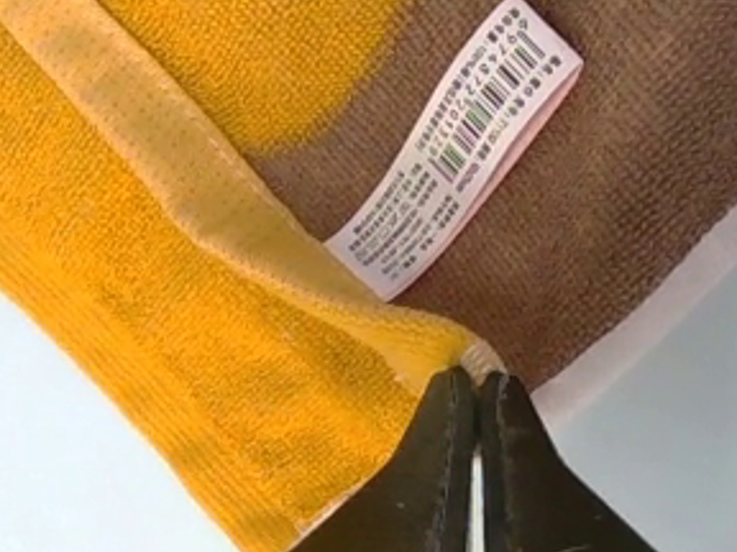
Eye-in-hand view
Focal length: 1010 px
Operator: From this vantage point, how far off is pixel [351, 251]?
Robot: 7.6 inches
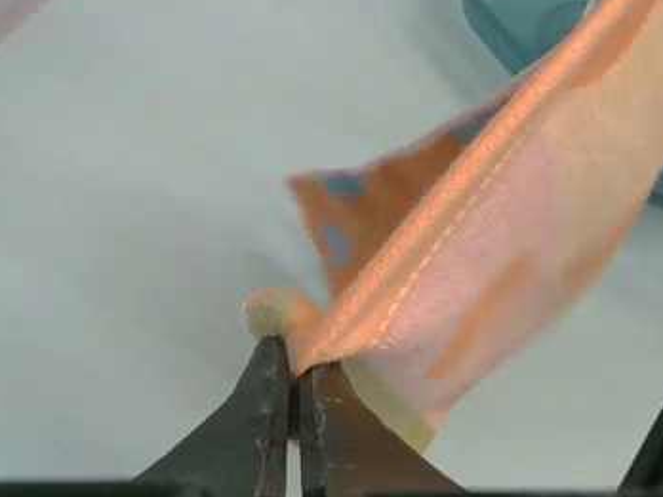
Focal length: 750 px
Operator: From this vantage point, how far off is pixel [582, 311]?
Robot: 24.2 inches
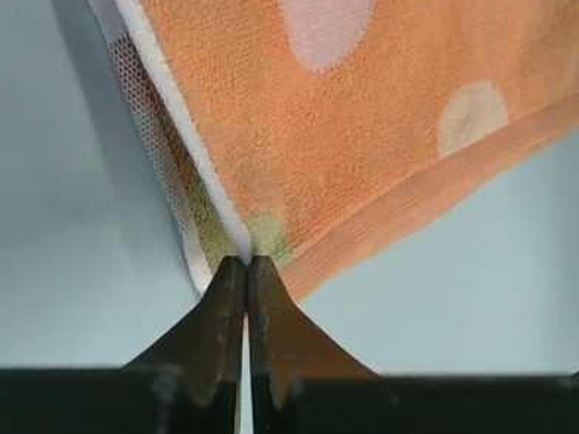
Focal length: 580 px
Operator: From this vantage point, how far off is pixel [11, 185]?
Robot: 5.3 inches
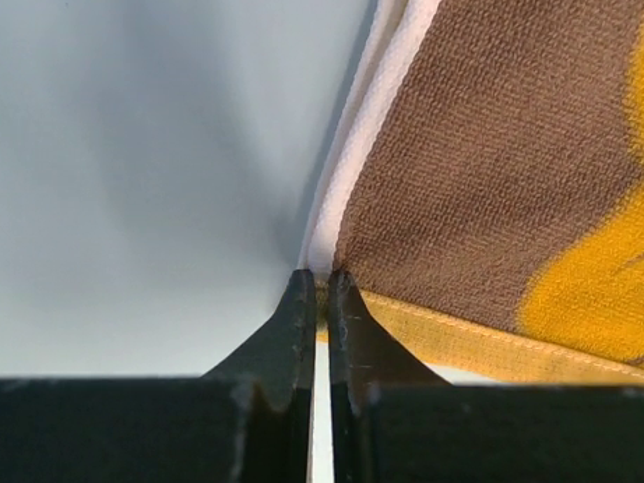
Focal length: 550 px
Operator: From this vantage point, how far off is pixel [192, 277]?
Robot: 6.0 inches
